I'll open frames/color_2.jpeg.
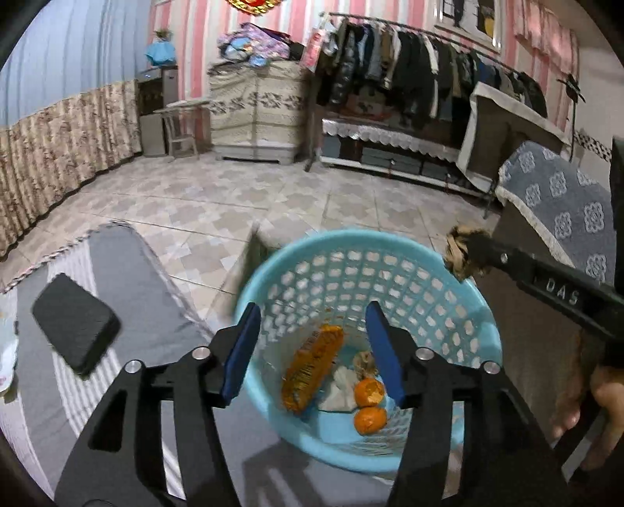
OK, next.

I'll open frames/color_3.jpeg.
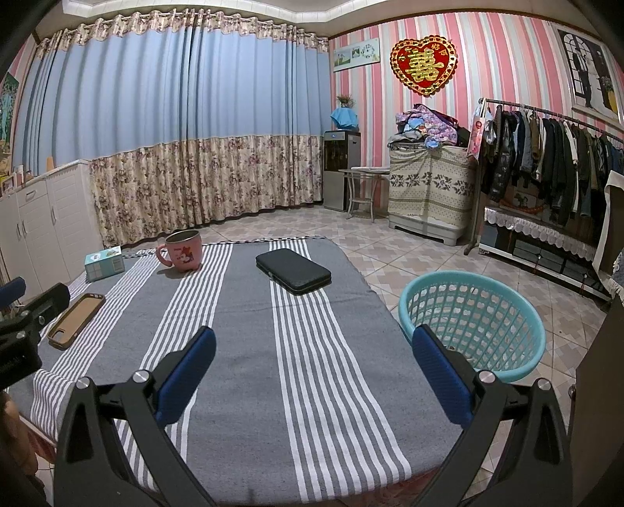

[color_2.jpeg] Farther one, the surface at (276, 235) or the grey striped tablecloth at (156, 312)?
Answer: the surface at (276, 235)
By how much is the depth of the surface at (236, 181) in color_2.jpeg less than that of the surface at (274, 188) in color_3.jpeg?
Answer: 126.2 centimeters
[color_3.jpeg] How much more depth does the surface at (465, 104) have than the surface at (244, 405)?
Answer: about 146.8 centimeters
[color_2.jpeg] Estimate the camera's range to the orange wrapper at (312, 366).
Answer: about 31.5 centimeters
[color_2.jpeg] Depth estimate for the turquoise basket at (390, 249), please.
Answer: about 28.4 centimeters
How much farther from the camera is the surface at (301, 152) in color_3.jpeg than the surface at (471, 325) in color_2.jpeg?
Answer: 264.9 centimeters
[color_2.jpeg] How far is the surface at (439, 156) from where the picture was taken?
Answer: about 166.4 centimeters
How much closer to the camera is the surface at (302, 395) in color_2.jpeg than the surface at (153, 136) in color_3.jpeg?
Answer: 142.1 centimeters
